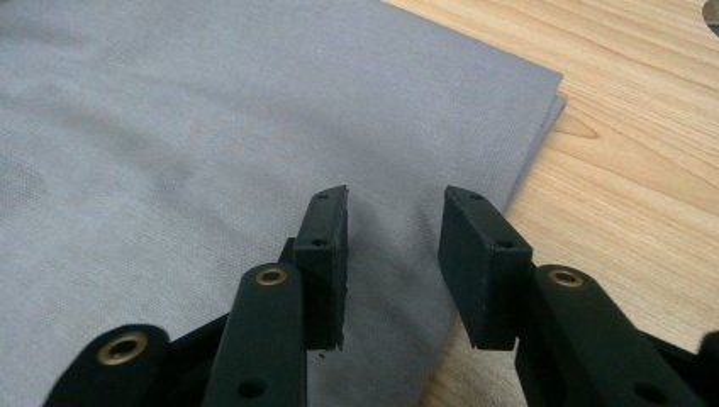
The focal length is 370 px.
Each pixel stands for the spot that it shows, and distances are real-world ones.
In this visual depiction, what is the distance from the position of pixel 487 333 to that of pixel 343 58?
10.9 centimetres

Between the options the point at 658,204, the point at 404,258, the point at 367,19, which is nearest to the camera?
the point at 404,258

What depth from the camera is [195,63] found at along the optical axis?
139 millimetres

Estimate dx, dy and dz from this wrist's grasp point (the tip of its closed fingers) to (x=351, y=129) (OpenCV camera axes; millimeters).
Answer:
(-11, -31, 12)

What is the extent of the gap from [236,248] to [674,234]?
13.3 cm

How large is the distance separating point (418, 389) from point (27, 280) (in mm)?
117

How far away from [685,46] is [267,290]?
19.9cm

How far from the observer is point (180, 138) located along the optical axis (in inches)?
5.08

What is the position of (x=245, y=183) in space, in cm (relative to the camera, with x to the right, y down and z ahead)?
(-3.6, -0.6, 11.6)

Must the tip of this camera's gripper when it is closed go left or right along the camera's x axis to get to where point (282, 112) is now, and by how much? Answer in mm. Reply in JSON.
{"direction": "left", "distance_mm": 35}

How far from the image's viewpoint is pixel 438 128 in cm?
13.0

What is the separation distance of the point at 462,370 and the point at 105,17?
0.614 ft

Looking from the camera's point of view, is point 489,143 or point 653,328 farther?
point 489,143

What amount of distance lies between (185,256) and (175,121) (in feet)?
0.188

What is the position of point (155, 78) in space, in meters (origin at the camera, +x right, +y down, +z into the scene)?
(-0.076, -0.046, 0.136)

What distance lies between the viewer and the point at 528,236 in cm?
11.6

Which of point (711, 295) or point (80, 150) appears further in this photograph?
point (80, 150)

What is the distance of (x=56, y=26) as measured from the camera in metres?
0.149

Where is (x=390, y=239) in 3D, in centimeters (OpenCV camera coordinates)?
(0.8, 1.0, 9.8)

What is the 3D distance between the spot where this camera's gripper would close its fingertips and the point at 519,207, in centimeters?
4.5

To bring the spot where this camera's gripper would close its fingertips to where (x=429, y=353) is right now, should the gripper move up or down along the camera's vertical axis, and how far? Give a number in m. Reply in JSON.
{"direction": "down", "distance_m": 0.033}

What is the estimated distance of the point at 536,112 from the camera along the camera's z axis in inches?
5.30

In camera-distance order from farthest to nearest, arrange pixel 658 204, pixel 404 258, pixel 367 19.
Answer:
pixel 367 19
pixel 658 204
pixel 404 258

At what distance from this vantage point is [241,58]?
0.140 meters

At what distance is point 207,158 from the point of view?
0.126 metres

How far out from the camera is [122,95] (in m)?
0.131
